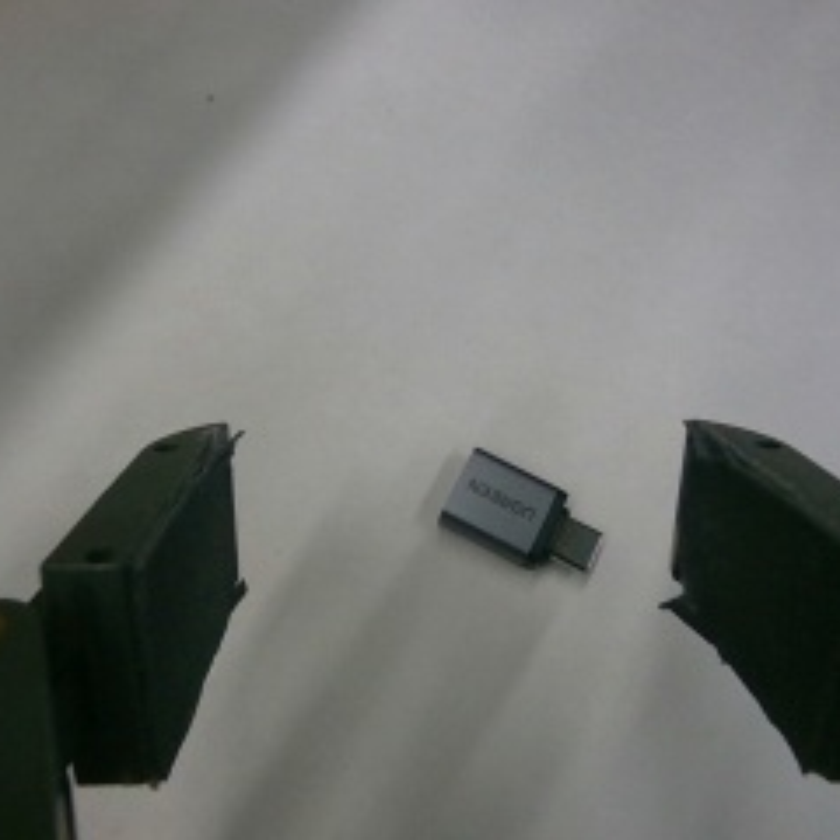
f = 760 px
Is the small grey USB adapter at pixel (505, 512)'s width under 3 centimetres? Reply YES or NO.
YES
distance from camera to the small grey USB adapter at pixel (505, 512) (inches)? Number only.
5.1
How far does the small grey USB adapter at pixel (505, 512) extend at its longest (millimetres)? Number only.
27
